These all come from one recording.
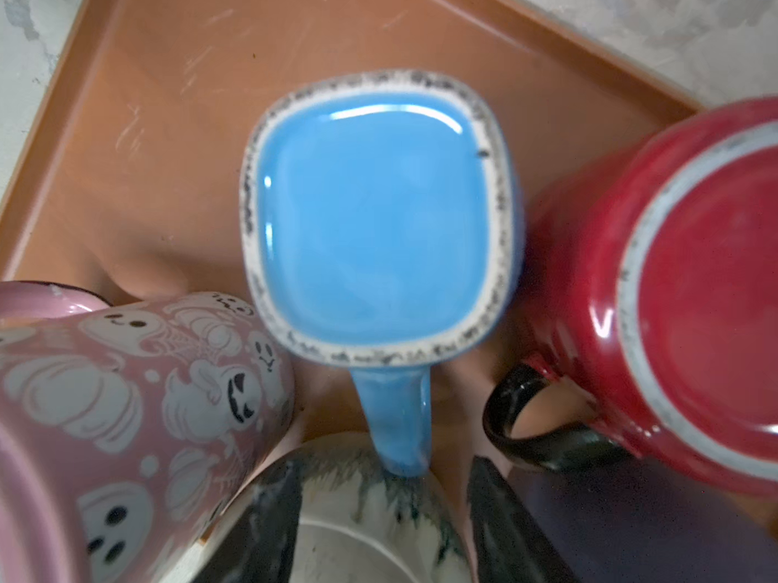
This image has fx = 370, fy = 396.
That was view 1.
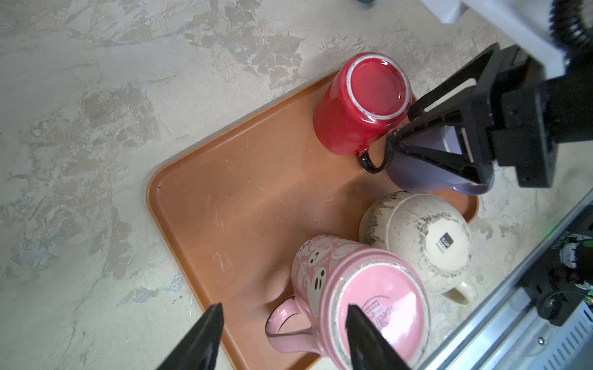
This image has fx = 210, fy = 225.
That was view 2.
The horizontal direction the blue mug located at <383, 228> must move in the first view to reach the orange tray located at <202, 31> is left.
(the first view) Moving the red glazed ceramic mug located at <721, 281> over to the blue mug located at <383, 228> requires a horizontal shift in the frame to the left.
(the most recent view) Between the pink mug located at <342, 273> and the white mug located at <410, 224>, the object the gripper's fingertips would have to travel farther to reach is the white mug.
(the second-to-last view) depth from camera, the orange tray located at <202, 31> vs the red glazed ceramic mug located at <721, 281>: farther
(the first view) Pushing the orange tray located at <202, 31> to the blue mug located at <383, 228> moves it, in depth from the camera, closer
